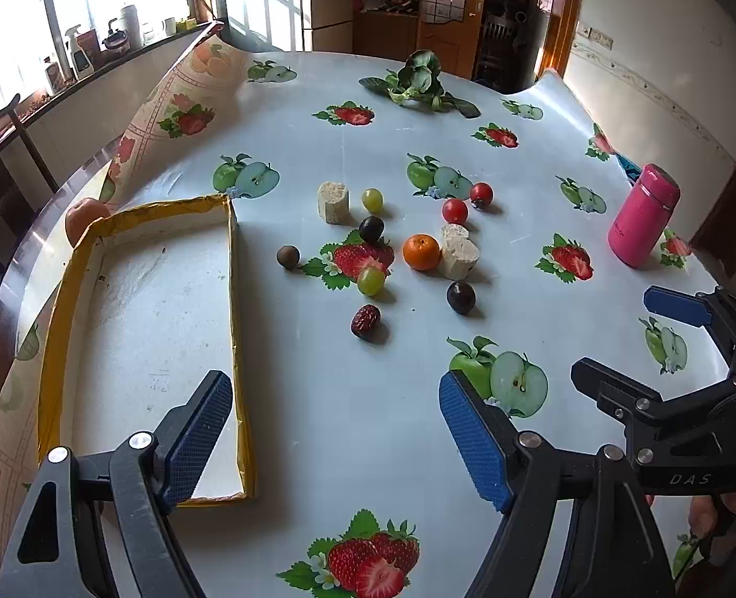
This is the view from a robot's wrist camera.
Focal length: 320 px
From where the picture was taken, the orange fruit at 421,252 is about 11.6 inches away.
Relative to the camera, the brown longan at 289,256 sits at a depth of 11.6 inches.
Measured from the camera, the red date at 365,320 is 10.1 inches away.
Straight-line distance, the red date at 365,320 to the orange fruit at 421,252: 3.5 inches.
Measured in 3D, the distance from the brown longan at 289,256 to the surface at 587,254 is 14.2 inches.
Comparing the surface at 281,241 with the surface at 412,330, the object at greater depth is the surface at 281,241.
The distance of the surface at 357,168 from the surface at 281,241 is about 5.7 inches.
